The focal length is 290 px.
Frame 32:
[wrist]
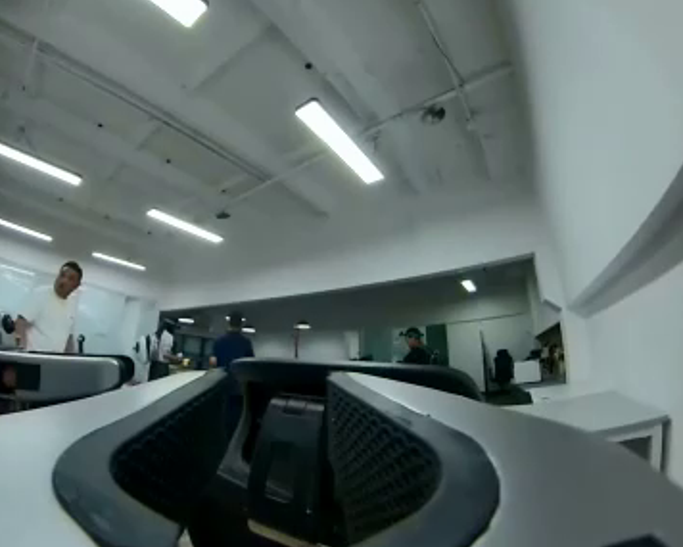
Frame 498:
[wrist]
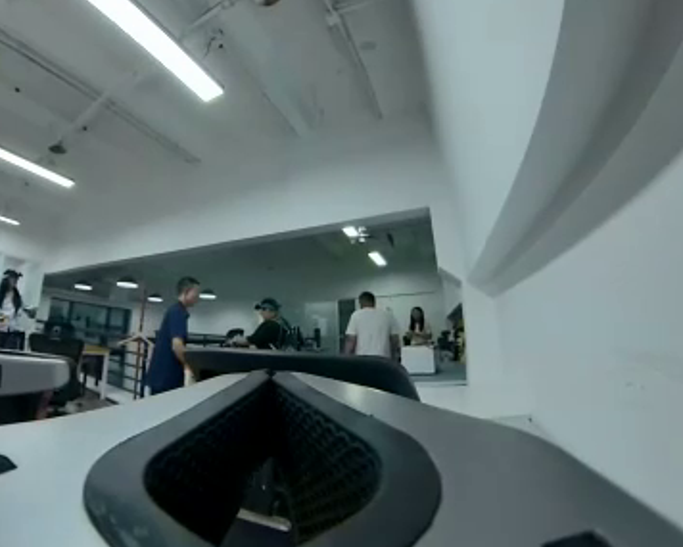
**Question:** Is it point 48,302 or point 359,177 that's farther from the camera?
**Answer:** Point 48,302

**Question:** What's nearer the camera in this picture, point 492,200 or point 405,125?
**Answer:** Point 492,200

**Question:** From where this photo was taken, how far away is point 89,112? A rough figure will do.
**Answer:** 169 centimeters

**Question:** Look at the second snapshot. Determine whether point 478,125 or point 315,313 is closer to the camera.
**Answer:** Point 478,125

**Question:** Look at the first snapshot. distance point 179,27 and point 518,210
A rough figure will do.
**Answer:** 388 centimeters

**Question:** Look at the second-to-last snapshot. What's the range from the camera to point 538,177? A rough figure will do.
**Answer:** 257 centimeters

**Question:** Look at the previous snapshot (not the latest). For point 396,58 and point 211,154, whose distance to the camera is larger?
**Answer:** Point 211,154

